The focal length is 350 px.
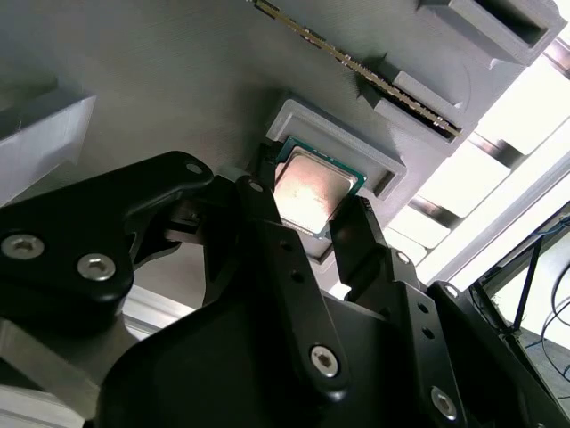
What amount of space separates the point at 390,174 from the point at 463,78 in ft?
0.15

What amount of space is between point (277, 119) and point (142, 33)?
0.193 feet

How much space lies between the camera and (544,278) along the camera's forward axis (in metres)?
1.12

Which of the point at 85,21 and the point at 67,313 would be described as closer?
the point at 67,313

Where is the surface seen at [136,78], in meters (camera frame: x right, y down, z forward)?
(-0.058, -0.053, 0.138)

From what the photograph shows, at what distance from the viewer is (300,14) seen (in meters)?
0.12

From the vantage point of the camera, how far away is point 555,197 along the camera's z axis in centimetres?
17.0

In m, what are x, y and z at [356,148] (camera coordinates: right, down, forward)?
(0.029, -0.025, 0.139)

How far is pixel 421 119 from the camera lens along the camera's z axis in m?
0.12

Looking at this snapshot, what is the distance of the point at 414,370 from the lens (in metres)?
0.07

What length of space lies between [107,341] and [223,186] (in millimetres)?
62

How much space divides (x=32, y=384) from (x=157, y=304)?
15.6cm

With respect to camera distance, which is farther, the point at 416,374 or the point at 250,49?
the point at 250,49

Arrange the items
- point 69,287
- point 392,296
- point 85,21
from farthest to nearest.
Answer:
point 85,21 → point 392,296 → point 69,287

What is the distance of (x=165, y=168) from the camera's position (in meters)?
0.10

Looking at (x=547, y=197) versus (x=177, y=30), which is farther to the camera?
(x=547, y=197)

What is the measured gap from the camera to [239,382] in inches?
2.38

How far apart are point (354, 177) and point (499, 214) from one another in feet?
0.28

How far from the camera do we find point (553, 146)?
15.7 centimetres

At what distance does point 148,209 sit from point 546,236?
125.2cm

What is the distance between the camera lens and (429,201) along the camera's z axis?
0.17 metres

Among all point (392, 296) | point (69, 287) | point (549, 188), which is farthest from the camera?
point (549, 188)

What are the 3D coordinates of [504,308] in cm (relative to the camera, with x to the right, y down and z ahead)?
(75.0, 32.8, 118.9)
